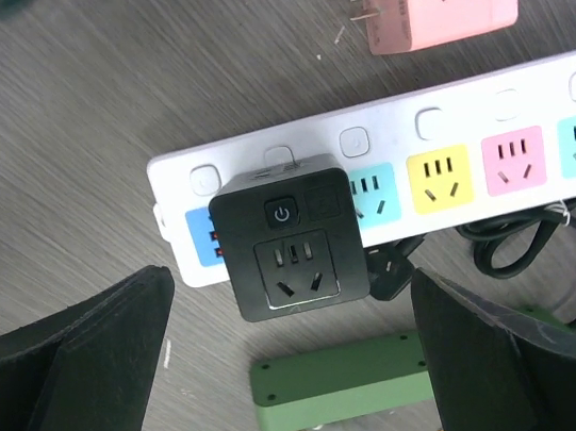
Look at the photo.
Q1. Left of the end effector or right of it, where's the strip?
A1. right

Q2. If the end effector travels 5.4 cm straight along where it's pointed, does it stop short of the pink adapter? Answer yes or no.
A2. Yes

Q3. Determine if the end effector, advanced 5 cm along its pointing direction, would still be short of the strip. Answer yes or no.
A3. Yes

Q4. Is my end effector aligned on the pink adapter inside 4 cm? Answer yes or no.
A4. No

